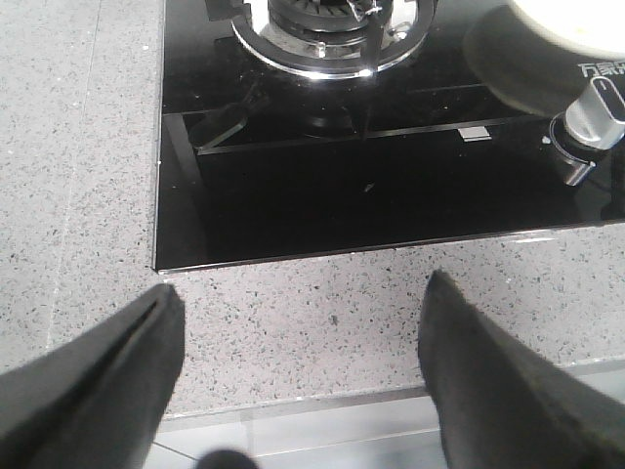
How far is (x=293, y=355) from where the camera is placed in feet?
0.92

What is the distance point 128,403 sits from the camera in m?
0.09

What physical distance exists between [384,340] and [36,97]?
1.071 feet

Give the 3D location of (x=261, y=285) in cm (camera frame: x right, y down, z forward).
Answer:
(-3.3, 4.6, 30.1)

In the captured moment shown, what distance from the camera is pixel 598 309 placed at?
0.30 metres

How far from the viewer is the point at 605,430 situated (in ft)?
0.21

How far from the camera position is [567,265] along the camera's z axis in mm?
311

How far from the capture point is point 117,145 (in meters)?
0.36

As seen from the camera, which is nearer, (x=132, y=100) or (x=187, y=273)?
(x=187, y=273)

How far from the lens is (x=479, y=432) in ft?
0.29

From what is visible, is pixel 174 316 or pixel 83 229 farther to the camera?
pixel 83 229

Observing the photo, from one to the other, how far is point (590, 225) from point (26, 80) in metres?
0.44

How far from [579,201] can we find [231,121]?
0.840 feet

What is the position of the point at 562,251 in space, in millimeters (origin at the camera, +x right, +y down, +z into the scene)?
(163, 25, 316)

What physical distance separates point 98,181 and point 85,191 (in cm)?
1.1

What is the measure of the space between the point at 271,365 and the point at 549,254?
0.19 meters

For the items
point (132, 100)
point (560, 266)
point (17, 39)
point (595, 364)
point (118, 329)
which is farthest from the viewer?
point (17, 39)

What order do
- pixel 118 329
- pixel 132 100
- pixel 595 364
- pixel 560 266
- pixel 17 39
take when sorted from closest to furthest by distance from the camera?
pixel 118 329 < pixel 595 364 < pixel 560 266 < pixel 132 100 < pixel 17 39

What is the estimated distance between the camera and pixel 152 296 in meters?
0.10

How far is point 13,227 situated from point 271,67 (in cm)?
22.2

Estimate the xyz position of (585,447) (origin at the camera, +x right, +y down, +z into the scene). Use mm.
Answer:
(35, 30, 62)

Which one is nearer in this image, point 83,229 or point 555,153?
point 83,229

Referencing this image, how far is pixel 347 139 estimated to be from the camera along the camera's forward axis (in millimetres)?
360
